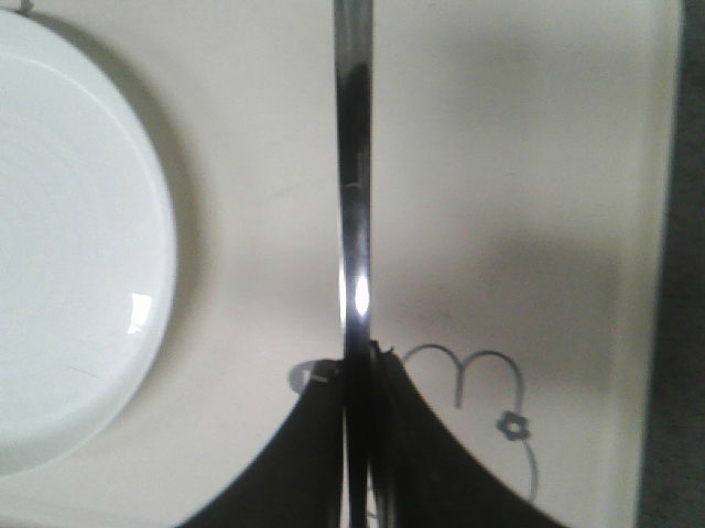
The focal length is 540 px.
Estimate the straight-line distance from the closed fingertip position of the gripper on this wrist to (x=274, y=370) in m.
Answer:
0.10

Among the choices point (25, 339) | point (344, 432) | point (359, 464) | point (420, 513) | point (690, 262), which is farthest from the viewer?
point (25, 339)

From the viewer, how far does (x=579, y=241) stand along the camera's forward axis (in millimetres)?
201

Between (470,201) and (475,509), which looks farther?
(470,201)

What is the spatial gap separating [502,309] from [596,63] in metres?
0.10

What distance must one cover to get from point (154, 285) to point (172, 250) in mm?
15

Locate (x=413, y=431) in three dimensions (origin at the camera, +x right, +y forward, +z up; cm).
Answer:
(1.0, 8.3, -2.7)

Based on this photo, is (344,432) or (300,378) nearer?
(344,432)

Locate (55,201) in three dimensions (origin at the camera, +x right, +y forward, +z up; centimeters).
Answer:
(-11.7, 21.8, 2.0)

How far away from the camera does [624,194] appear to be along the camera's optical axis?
19.8 cm

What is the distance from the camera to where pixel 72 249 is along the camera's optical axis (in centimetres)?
21.8

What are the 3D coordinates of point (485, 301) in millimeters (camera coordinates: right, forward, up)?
(51, 205, -19)

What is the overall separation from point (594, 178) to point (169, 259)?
16.1 cm

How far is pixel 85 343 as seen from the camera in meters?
0.22

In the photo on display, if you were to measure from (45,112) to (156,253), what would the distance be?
0.238 ft

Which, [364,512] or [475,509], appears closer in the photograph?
[475,509]

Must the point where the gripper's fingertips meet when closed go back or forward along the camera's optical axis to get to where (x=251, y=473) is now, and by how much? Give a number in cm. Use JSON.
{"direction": "back", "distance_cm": 4.3}

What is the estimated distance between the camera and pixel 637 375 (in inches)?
7.91

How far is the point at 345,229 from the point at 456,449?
39 millimetres

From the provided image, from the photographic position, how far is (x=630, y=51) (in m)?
0.20

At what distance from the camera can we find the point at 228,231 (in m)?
0.21

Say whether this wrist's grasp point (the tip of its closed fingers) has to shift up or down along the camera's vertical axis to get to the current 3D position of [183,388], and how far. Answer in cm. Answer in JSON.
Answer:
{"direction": "down", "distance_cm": 2.3}

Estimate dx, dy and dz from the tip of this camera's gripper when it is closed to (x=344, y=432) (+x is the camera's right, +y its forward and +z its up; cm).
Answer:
(-0.4, -3.3, 0.4)

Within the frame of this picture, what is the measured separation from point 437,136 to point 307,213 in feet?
0.19

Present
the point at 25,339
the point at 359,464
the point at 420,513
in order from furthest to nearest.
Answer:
the point at 25,339
the point at 359,464
the point at 420,513

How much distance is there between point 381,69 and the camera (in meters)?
0.20

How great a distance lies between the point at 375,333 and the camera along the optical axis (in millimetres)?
209
